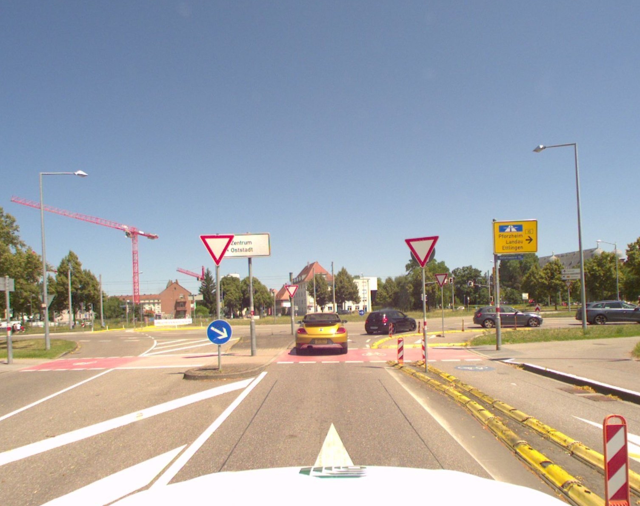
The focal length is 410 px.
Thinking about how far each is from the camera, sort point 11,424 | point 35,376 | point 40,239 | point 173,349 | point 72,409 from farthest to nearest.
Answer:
point 40,239
point 173,349
point 35,376
point 72,409
point 11,424

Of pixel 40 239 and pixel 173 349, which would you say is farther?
pixel 40 239

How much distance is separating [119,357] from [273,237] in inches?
348

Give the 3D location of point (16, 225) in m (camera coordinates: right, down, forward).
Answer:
(-18.70, -1.54, 26.27)

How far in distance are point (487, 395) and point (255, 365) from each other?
612cm

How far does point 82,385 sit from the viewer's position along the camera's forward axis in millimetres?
9752

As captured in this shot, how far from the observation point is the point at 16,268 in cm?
2575

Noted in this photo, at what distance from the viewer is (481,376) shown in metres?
8.92

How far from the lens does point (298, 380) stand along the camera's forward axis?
863 centimetres

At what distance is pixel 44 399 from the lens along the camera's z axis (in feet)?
26.6

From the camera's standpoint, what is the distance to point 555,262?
74.8 m

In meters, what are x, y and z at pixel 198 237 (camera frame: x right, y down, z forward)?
(-2.76, -0.31, 9.59)

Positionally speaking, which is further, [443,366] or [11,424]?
[443,366]

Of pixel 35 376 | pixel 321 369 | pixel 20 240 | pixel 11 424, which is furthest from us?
pixel 20 240

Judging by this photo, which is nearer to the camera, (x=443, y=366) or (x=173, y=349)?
(x=443, y=366)

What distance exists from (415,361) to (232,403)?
6513mm

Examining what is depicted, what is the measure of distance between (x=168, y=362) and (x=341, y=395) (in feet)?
28.6

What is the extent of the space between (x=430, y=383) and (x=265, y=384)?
3.36 meters

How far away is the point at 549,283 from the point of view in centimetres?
7321

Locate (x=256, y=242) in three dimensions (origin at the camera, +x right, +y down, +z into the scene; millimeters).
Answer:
(-2157, -288, 14348)

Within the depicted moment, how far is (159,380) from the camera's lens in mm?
9603

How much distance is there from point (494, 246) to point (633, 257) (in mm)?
54083

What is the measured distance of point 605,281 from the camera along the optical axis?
6224 cm
